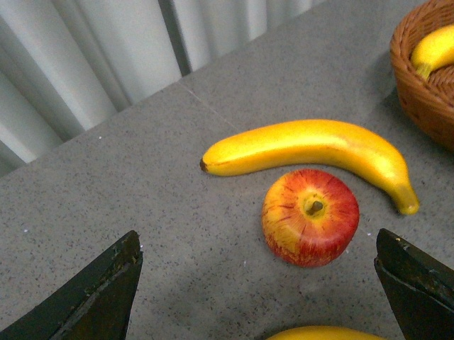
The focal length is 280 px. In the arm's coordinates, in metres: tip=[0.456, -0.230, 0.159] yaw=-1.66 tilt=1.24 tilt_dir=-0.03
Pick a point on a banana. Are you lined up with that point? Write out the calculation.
Banana: pixel (345, 145)
Spot straight below the gripper: (268, 322)
Offset right in the image ≈ 0.081 m
Offset up in the image ≈ 0.134 m
Image right, in the arm's axes = (cos(yaw), sin(yaw)) = (cos(-1.66), sin(-1.66)) = (-0.089, -0.996)
Image up, in the arm's axes = (-sin(yaw), cos(yaw)) = (0.996, -0.089)
Move = offset right * image right + offset up * image up = 0.081 * (-0.089, -0.996) + 0.134 * (0.996, -0.089) = (0.126, -0.093) m
Goal = tip + move = (0.456, -0.230) + (0.126, -0.093) = (0.582, -0.323) m
Length of the move = sqrt(0.126^2 + (-0.093)^2) = 0.157 m
Lined up (within 0.02 m)? 0.157 >= 0.02, so no
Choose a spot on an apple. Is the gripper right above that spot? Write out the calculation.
Apple: pixel (309, 210)
Spot straight below the gripper: (268, 322)
Offset right in the image ≈ 0.035 m
Offset up in the image ≈ 0.057 m
Image right, in the arm's axes = (cos(yaw), sin(yaw)) = (cos(-1.66), sin(-1.66)) = (-0.089, -0.996)
Image up, in the arm's axes = (-sin(yaw), cos(yaw)) = (0.996, -0.089)
Move = offset right * image right + offset up * image up = 0.035 * (-0.089, -0.996) + 0.057 * (0.996, -0.089) = (0.054, -0.040) m
Goal = tip + move = (0.456, -0.230) + (0.054, -0.040) = (0.510, -0.270) m
Length of the move = sqrt(0.054^2 + (-0.040)^2) = 0.067 m
Lined up (within 0.02 m)? 0.067 >= 0.02, so no
